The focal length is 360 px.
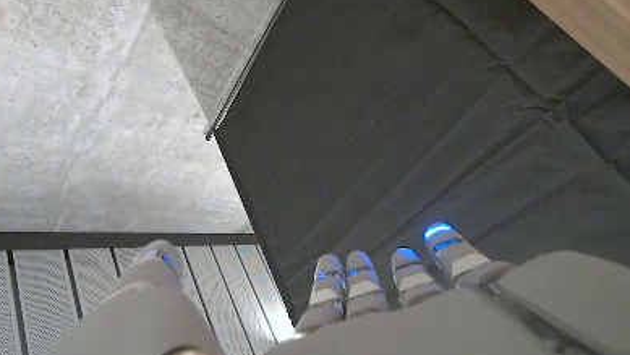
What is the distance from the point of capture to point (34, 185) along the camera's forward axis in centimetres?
112.4

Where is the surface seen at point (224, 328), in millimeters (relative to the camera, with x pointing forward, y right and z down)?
(1685, -455, 693)

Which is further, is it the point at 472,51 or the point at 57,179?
the point at 57,179

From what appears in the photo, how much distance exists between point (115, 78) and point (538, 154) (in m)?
1.040

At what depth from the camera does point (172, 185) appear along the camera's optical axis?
4.991 ft

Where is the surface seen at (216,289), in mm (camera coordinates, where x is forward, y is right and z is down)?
(1796, -525, 544)

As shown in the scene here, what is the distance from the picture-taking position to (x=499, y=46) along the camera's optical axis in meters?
0.758

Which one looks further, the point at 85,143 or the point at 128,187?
the point at 128,187

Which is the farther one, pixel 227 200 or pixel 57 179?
pixel 227 200

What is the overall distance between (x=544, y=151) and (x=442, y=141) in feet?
0.585

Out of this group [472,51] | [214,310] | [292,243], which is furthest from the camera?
[214,310]

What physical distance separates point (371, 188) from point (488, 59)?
335mm

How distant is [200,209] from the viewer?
1.766m

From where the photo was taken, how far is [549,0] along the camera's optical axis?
59.4cm

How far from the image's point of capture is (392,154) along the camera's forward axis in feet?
2.909

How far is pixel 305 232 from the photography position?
103.9 centimetres

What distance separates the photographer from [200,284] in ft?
5.703

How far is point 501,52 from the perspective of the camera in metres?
0.754

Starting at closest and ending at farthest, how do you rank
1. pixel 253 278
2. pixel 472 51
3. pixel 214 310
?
1. pixel 472 51
2. pixel 214 310
3. pixel 253 278

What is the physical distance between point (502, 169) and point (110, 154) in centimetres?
117.5

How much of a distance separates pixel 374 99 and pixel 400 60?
3.73 inches

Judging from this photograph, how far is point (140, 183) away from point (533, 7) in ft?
4.349

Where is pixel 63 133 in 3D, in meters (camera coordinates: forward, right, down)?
(1.041, -0.779, -0.125)
